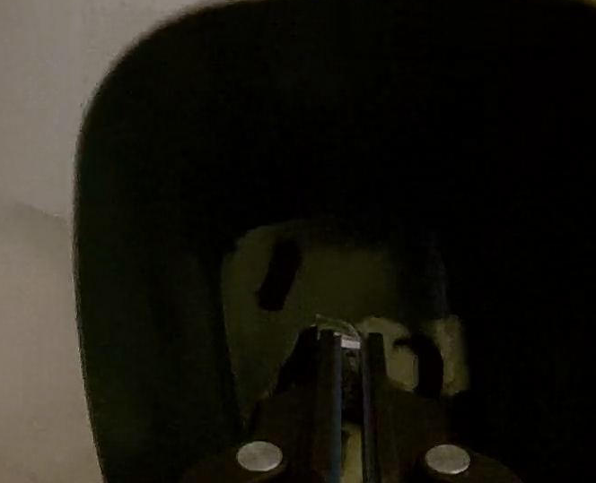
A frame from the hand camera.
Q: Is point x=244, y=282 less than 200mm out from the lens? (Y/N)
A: N
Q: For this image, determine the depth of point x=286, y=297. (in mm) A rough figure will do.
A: 417
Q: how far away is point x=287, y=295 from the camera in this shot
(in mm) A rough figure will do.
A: 417
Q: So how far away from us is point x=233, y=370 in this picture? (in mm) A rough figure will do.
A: 406
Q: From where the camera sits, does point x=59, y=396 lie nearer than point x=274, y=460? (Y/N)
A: N
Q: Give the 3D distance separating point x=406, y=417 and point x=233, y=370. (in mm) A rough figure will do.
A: 327
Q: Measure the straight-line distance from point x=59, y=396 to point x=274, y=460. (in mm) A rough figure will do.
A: 395
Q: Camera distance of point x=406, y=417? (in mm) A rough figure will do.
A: 93
